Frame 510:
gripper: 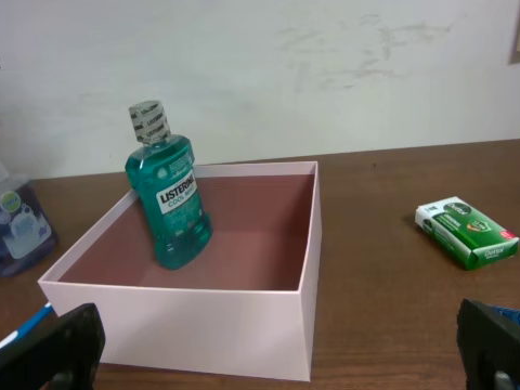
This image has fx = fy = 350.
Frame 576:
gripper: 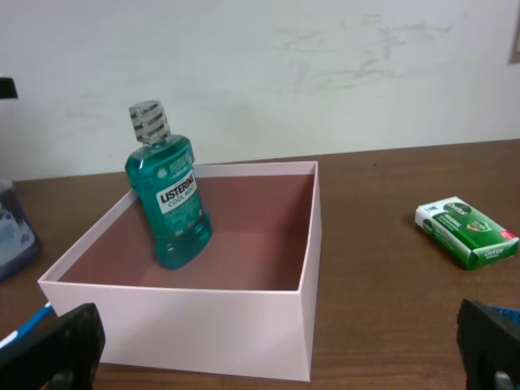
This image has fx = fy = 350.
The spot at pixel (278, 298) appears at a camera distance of 21.3 cm.
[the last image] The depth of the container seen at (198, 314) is 23.6 cm.
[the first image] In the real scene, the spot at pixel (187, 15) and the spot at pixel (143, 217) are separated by 33.2 cm, point to point.
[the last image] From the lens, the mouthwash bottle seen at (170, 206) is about 36.1 cm away.
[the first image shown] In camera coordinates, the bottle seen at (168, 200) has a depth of 35.7 cm.
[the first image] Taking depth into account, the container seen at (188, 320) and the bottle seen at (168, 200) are 14.7 cm apart.
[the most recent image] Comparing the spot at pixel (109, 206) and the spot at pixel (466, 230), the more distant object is the spot at pixel (109, 206).
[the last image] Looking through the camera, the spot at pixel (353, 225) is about 42.4 cm away.
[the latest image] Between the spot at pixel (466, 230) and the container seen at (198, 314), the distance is 27.2 cm.
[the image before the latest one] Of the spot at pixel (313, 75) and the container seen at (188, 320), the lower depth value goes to the container seen at (188, 320).
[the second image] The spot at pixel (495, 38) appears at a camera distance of 50.6 cm.
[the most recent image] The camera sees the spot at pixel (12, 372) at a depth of 6.9 cm.
